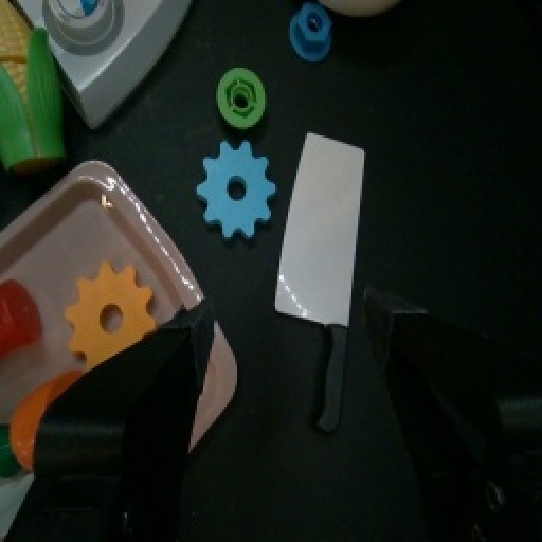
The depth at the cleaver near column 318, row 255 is 25.9 cm.
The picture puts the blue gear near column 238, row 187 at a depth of 26.1 cm.
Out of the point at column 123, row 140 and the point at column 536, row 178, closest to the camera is the point at column 123, row 140.
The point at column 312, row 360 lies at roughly 24.4 cm from the camera.
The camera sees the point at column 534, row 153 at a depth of 30.9 cm.
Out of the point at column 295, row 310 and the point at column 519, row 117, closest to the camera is the point at column 295, row 310.
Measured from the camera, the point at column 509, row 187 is 29.8 cm away.
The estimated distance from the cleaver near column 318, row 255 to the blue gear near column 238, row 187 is 7.4 cm.
